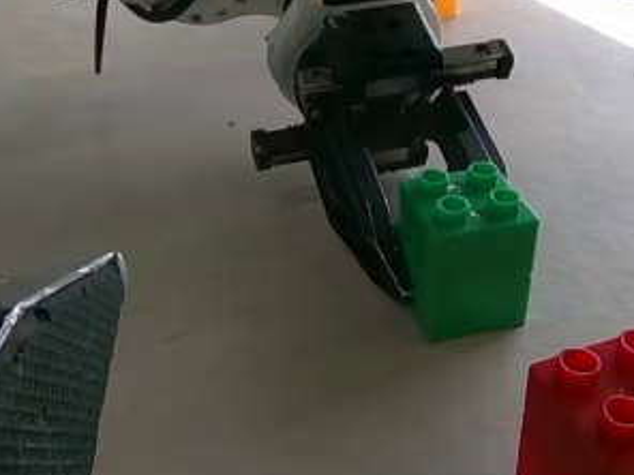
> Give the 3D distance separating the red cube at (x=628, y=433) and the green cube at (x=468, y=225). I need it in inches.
3.1
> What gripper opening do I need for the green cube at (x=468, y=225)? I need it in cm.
3.6
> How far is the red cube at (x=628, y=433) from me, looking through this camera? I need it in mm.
162
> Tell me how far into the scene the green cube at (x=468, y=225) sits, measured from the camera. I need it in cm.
22.9
